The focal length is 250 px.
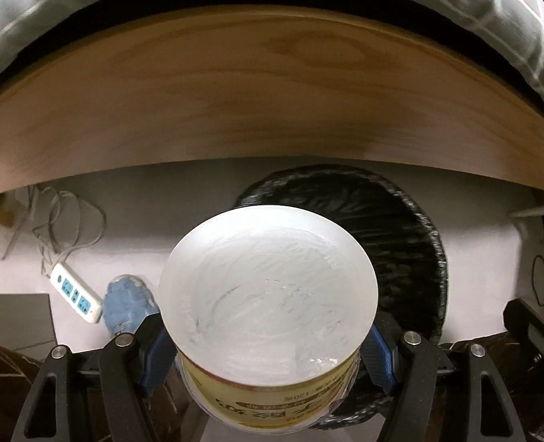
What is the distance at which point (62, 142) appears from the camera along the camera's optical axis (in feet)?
0.55

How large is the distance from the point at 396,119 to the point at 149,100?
0.650ft

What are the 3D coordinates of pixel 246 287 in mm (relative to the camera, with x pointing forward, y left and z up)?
(70, 7, -19)

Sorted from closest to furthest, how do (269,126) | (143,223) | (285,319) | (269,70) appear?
(285,319), (269,70), (269,126), (143,223)

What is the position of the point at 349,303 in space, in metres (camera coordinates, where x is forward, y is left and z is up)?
(0.067, -0.023, -0.024)

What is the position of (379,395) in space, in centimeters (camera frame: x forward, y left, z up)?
(20.5, -12.1, -19.2)

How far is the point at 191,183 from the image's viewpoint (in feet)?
1.65

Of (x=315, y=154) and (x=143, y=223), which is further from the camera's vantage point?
(x=143, y=223)

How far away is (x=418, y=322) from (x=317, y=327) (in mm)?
276

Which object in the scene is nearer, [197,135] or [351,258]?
[351,258]

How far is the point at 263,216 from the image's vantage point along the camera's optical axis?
85 millimetres

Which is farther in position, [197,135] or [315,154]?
[315,154]

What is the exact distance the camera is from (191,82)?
0.454 feet

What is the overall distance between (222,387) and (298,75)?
0.17m

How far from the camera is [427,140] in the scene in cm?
21.1

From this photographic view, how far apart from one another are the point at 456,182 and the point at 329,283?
710mm

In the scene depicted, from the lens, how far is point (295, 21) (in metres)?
0.10

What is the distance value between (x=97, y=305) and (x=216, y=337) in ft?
1.71

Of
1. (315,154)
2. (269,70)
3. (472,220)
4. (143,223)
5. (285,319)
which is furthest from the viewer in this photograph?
(472,220)

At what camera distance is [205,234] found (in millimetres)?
79

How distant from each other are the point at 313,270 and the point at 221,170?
0.47 m

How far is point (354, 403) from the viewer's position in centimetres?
20.8

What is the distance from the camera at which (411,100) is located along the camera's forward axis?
0.15 m
